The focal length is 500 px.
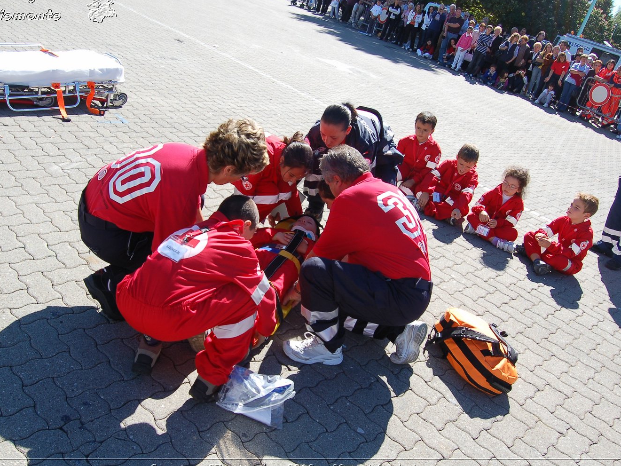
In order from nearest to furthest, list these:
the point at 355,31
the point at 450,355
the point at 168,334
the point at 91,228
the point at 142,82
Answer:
the point at 168,334 → the point at 91,228 → the point at 450,355 → the point at 142,82 → the point at 355,31

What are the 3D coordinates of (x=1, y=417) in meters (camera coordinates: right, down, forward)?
(-1.56, 0.93, 2.44)

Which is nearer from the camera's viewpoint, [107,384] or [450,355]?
[107,384]

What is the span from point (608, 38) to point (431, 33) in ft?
85.6

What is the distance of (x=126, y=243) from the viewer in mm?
3125

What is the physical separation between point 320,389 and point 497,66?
16.2 meters

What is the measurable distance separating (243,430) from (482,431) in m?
1.55

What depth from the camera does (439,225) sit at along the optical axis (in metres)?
5.98

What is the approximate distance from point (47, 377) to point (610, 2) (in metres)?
46.3

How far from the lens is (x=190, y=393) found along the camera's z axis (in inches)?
110

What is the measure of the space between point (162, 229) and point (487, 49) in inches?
645

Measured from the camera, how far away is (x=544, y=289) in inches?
204

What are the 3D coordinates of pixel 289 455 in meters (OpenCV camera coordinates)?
(-0.12, 1.20, 2.68)

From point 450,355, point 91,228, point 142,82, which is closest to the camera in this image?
point 91,228

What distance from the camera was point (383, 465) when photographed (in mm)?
2793

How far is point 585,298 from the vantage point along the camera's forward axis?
526cm

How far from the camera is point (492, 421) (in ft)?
10.9

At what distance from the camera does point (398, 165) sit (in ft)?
20.3

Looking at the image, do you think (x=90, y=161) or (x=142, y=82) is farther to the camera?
(x=142, y=82)

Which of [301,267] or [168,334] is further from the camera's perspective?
[301,267]

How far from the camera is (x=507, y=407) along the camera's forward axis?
347cm

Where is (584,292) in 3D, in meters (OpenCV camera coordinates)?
(2.90, 0.63, 5.38)

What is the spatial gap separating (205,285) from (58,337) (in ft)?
3.78
